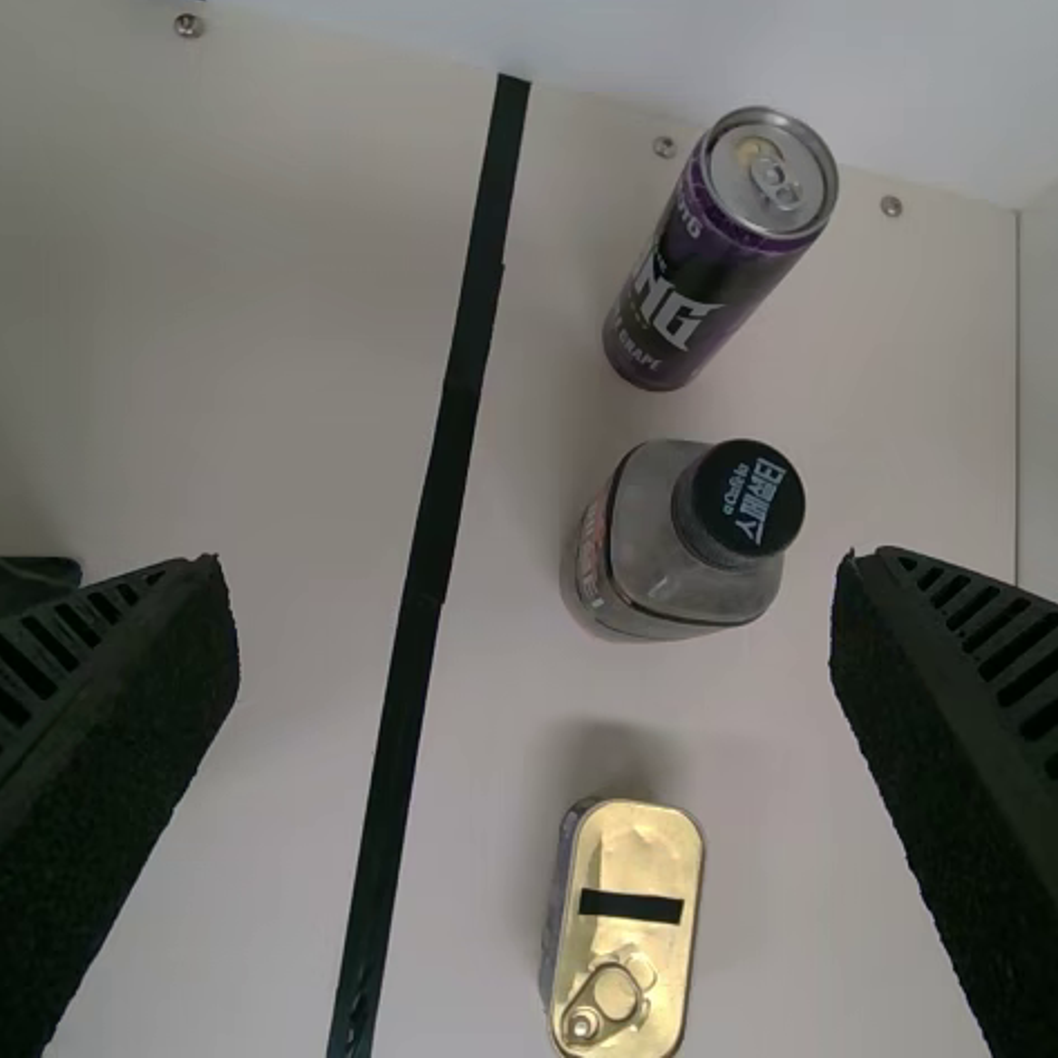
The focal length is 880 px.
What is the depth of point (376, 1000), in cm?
36.6
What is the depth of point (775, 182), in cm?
32.1
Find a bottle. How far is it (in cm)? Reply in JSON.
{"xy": [665, 571], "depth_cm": 29.9}
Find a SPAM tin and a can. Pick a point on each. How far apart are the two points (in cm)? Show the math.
SPAM tin: at (627, 924), depth ≈ 35.2 cm
Can: at (696, 265), depth ≈ 34.2 cm
Difference in the image plane ≈ 26.3 cm
Depth difference = 35.2 - 34.2 = 1.0 cm
Distance = sqrt(difference in the image plane^2 + depth difference^2) = sqrt(26.3^2 + 1.0^2) = 26.3 cm
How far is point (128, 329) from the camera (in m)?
0.406
